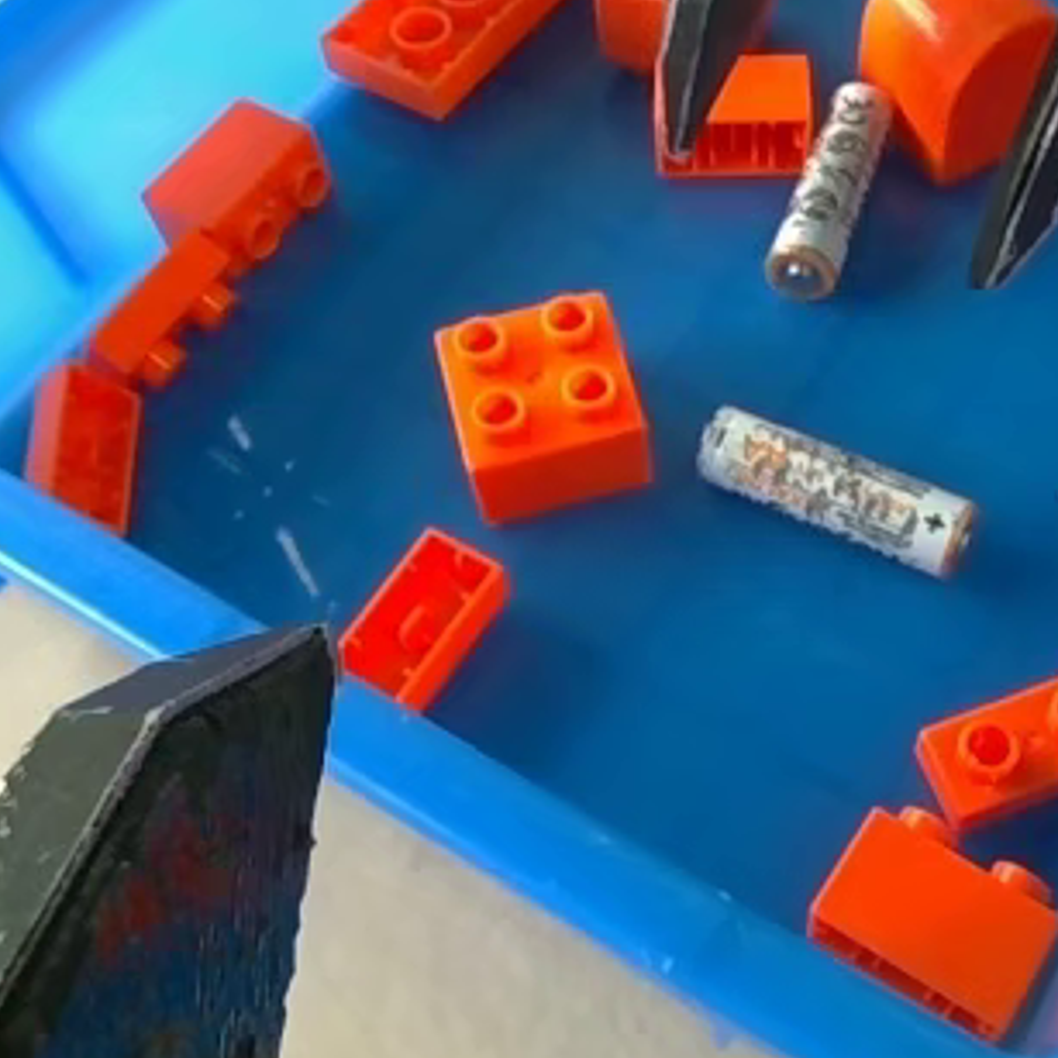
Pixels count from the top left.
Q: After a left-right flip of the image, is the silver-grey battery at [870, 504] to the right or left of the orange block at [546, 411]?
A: Left.
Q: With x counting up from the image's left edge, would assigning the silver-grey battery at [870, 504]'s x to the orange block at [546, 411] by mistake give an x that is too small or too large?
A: Too large.
